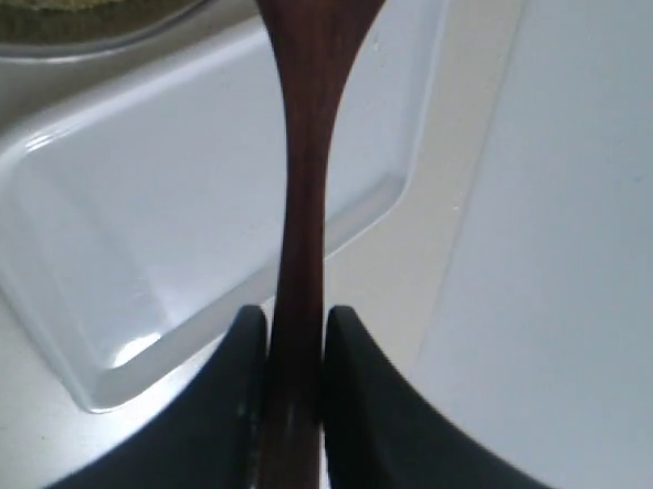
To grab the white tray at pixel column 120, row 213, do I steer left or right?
Left.
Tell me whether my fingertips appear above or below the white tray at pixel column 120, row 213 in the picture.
Below.
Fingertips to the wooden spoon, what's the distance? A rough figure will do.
7 cm.
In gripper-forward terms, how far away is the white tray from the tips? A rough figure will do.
12 cm.
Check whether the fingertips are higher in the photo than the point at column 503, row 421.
Yes.
